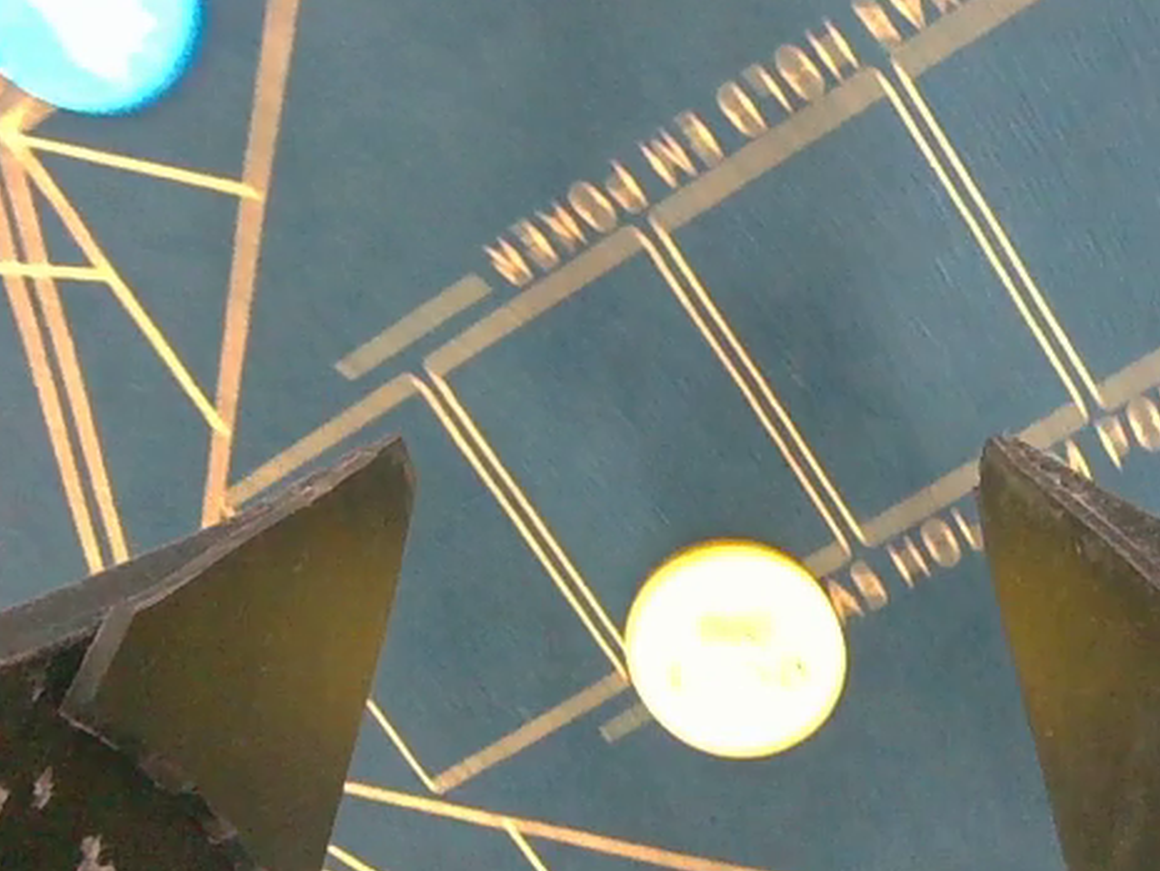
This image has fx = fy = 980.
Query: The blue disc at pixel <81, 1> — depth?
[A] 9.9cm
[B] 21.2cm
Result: B
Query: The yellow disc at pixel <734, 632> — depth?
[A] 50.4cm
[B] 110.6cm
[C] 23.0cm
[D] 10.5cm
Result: C
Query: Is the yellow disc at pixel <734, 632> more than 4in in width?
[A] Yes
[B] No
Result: B
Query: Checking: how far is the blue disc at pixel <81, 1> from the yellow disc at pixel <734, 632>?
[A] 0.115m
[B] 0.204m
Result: B
